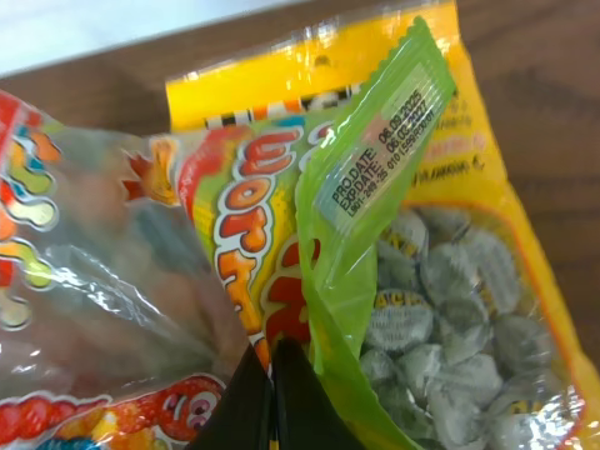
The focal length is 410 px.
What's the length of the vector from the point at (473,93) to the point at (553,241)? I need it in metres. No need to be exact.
0.06 metres
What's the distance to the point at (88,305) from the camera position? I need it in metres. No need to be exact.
0.13 metres
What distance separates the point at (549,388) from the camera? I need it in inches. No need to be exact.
4 inches
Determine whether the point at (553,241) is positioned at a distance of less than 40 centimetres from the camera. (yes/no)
yes
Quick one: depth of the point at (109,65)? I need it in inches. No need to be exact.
7 inches
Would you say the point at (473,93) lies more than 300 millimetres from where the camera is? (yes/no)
no
